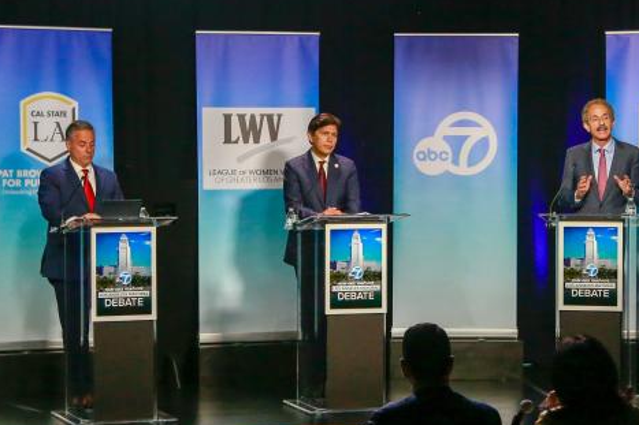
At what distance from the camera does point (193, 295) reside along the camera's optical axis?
428 inches

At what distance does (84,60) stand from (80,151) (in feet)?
3.73

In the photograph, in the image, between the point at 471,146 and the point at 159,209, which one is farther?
the point at 471,146

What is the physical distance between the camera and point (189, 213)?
10.8 metres

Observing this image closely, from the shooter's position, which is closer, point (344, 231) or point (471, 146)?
point (344, 231)

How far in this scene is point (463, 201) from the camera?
10.8m

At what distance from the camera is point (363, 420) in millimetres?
8916

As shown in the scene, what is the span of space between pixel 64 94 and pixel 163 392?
2224 mm

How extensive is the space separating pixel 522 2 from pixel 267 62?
219 centimetres

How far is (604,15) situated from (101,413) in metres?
5.14

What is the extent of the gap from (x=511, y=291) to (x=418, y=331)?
593 centimetres

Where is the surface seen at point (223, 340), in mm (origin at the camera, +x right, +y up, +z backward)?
(-701, -941, -10432)

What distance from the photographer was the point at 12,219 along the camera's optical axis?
32.6 feet

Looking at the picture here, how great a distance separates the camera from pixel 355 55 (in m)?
11.1

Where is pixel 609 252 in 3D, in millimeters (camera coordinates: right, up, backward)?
(1873, -256, -9194)

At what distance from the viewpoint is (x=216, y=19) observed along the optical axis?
35.5 feet

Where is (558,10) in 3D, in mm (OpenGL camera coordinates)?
(1876, 1584, -11256)

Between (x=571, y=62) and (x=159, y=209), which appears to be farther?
(x=571, y=62)

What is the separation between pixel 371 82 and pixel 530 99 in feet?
4.16

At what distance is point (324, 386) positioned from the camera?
909 cm

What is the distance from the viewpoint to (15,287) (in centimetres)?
1000
